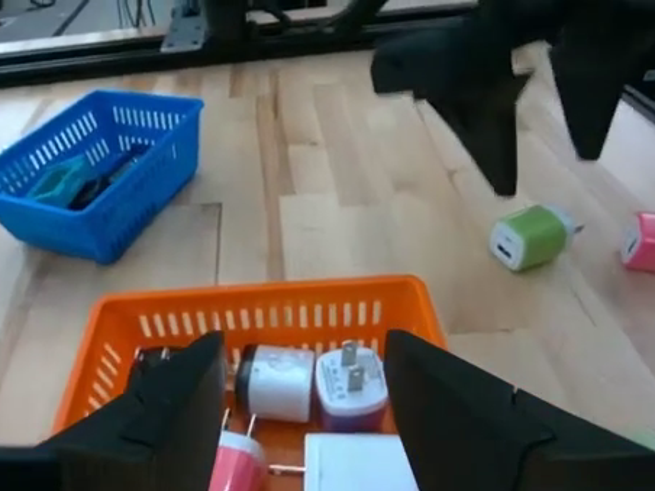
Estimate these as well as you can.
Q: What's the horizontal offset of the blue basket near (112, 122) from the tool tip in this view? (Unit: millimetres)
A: 146 to the left
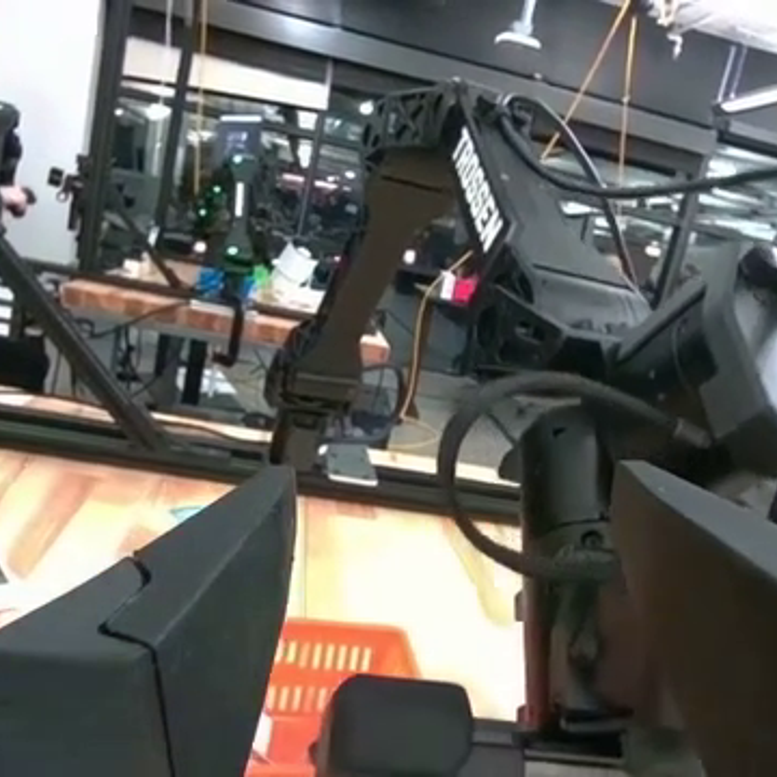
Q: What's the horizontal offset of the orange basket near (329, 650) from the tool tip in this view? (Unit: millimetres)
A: 53 to the left
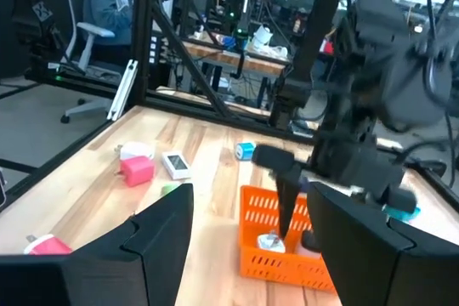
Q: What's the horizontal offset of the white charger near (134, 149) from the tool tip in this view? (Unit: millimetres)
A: 171 to the left
